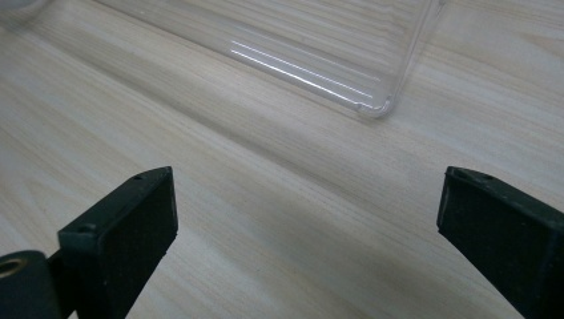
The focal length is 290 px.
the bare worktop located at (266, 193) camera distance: 14 centimetres
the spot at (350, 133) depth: 14 centimetres
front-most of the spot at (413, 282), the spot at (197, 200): the spot at (413, 282)
